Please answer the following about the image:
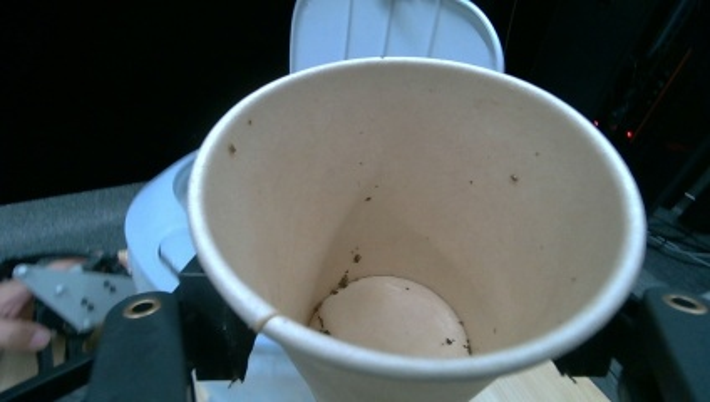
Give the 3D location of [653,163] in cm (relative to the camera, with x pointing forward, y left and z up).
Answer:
(166.4, -138.0, 17.2)

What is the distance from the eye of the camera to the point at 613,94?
1.58 meters

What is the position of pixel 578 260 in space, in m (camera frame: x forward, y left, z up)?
(0.073, -0.045, -0.012)

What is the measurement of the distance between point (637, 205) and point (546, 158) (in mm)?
25

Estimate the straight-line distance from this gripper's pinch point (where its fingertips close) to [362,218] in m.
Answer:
0.03

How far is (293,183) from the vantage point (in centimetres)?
10.0

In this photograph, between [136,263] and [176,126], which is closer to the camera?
[136,263]

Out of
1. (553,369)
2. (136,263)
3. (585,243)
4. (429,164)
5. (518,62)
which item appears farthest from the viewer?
(518,62)

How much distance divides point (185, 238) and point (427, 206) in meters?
0.14

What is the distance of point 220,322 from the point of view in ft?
0.23

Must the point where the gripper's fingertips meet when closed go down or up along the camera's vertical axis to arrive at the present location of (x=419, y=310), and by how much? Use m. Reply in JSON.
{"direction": "down", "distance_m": 0.038}

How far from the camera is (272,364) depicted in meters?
0.17

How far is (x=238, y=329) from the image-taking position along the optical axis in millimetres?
72

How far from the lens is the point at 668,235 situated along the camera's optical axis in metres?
1.63

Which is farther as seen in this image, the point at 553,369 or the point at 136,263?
the point at 553,369

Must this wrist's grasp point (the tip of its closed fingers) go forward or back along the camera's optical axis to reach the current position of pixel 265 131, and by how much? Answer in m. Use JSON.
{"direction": "back", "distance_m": 0.026}

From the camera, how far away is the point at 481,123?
96mm

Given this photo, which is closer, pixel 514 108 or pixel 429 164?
pixel 514 108

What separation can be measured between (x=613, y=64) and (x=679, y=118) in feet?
1.92

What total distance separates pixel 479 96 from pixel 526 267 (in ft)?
0.15

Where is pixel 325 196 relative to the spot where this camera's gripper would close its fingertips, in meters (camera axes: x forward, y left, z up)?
(0.008, 0.018, 0.008)

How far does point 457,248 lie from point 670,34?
78.98 inches

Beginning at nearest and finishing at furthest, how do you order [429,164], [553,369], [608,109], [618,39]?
[429,164]
[553,369]
[618,39]
[608,109]

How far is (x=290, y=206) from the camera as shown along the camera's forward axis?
103 mm

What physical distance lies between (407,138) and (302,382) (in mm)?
127

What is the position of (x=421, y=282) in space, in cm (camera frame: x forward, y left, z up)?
(16.0, -2.9, -3.6)

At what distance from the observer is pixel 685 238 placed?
161.7 centimetres
